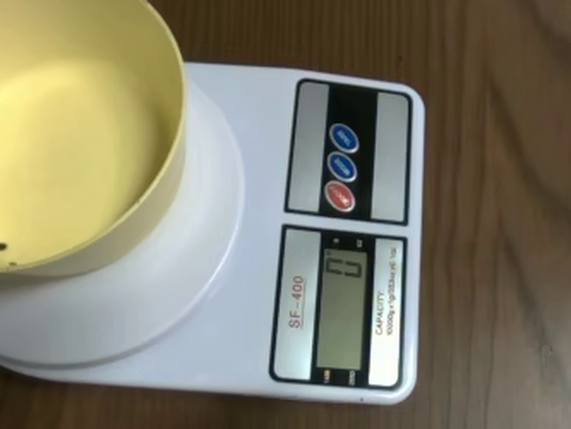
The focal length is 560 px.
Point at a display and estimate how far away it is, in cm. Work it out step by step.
Location: (342, 314)
Edge pixels: (338, 367), (346, 251)
Apparent span = √((346 - 338)² + (367 - 251)²) = 116 px
Physical span ≈ 5.1 cm
Distance from the camera = focal length · physical span / apparent span = 560 · 5.1 / 116 = 24.6 cm
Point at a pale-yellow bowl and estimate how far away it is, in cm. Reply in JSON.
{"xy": [7, 119], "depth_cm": 22.9}
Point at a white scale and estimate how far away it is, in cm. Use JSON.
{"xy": [258, 304], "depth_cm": 23.6}
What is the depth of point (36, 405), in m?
0.25
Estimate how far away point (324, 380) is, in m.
0.23
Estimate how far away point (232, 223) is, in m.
0.24
